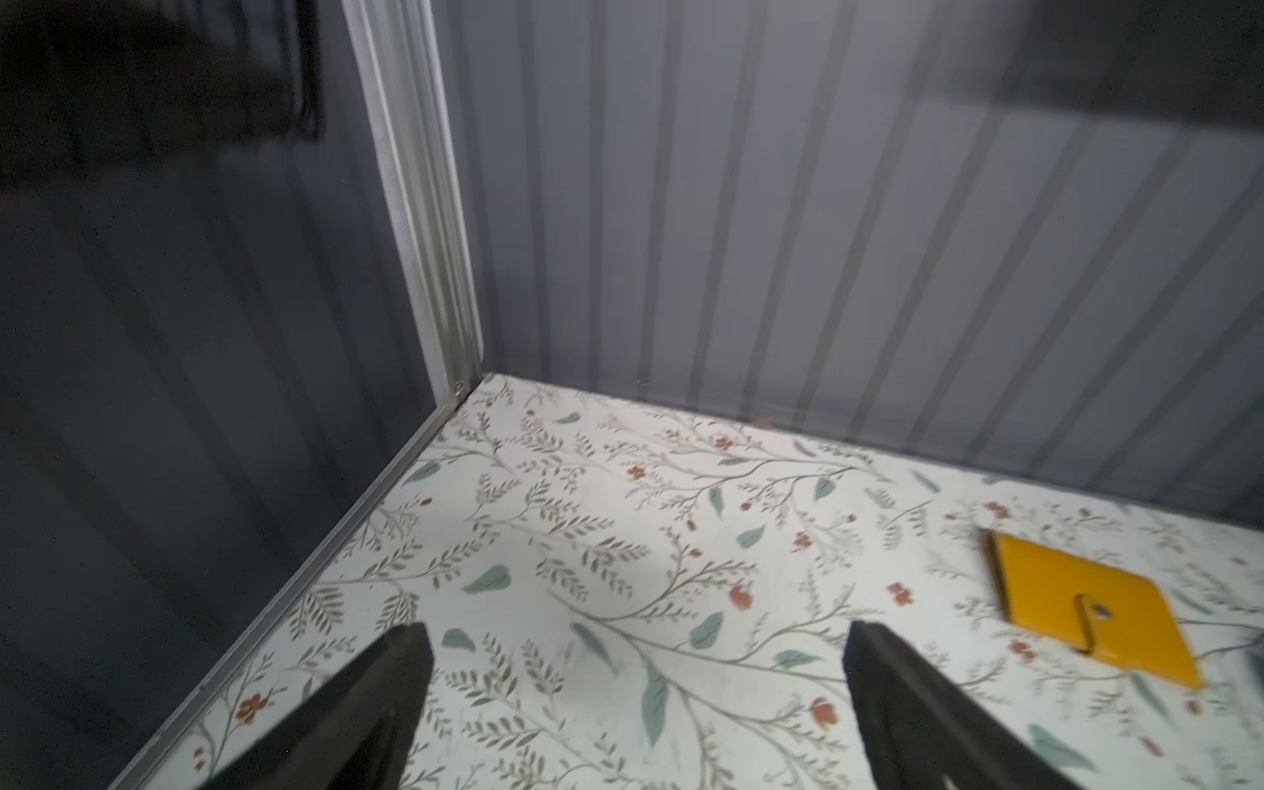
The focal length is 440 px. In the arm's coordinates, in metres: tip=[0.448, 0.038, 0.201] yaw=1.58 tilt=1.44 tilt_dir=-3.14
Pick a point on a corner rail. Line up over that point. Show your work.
Corner rail: pixel (423, 239)
Going straight down, the gripper lands: below the image
Error right in the image ≈ -0.192 m
Error up in the image ≈ 0.368 m
Image right, in the arm's axes = (cos(yaw), sin(yaw)) = (cos(1.58), sin(1.58)) = (-0.009, 1.000)
Image up, in the arm's axes = (-sin(yaw), cos(yaw)) = (-1.000, -0.009)
Move = error right * image right + error up * image up = -0.192 * (-0.009, 1.000) + 0.368 * (-1.000, -0.009) = (-0.366, -0.195) m
Goal = tip + move = (0.448, 0.038) + (-0.366, -0.195) = (0.082, -0.157) m
Length of the move = sqrt((-0.366)^2 + (-0.195)^2) = 0.415 m
Already lined up (within 0.02 m)? 0.415 >= 0.02, so no
